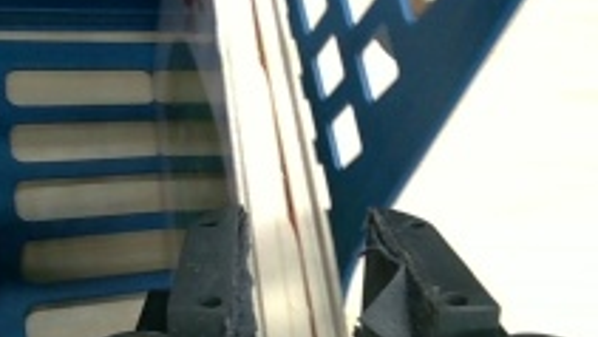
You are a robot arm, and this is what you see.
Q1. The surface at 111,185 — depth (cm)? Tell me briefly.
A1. Roughly 23.7 cm.

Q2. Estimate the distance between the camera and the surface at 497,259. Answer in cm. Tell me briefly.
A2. That's 29.2 cm.

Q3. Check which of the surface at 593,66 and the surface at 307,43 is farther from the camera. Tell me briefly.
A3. the surface at 593,66

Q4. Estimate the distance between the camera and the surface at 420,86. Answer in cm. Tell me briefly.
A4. Around 11.2 cm.

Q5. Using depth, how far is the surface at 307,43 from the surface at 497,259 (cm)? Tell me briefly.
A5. Best guess: 18.4 cm.

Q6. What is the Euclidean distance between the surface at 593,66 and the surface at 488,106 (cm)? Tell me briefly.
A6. approx 8.6 cm

